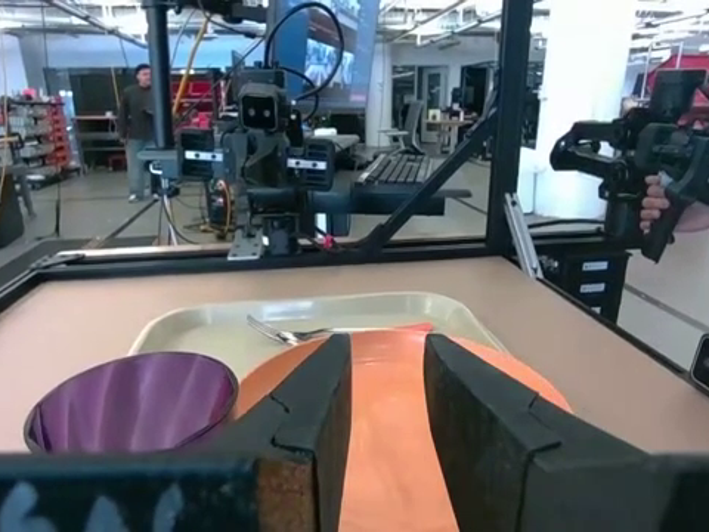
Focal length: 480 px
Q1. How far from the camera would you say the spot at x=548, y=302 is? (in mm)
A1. ~605 mm.

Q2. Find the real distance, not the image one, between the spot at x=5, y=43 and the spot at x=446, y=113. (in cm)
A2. ~401.7 cm.

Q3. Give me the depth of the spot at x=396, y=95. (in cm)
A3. ~433.7 cm.

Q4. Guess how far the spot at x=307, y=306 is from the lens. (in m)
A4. ~0.558 m.

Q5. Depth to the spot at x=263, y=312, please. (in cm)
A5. ~55.7 cm.

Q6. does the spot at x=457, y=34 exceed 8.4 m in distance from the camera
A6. No.

